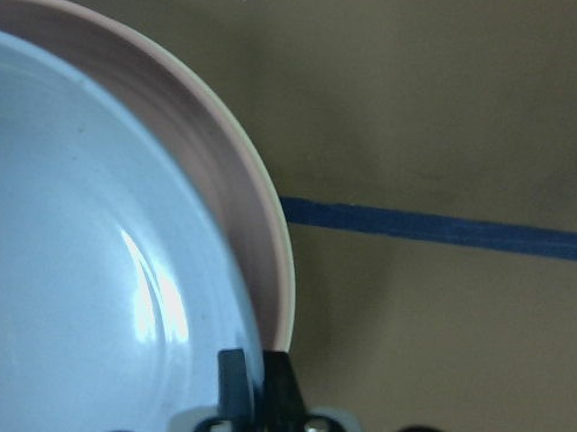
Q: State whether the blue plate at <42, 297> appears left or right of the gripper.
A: Left for the blue plate at <42, 297>.
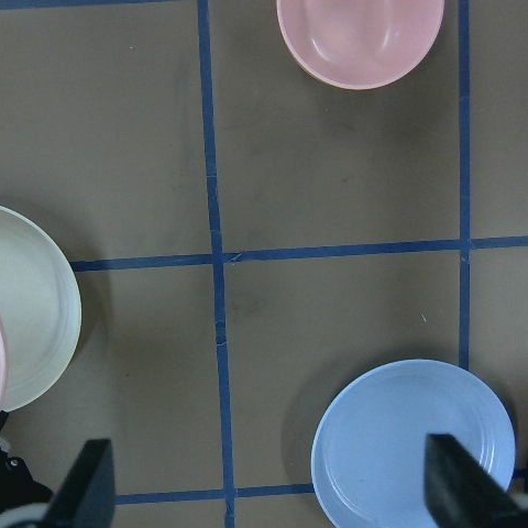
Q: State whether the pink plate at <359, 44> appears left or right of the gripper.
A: Right for the pink plate at <359, 44>.
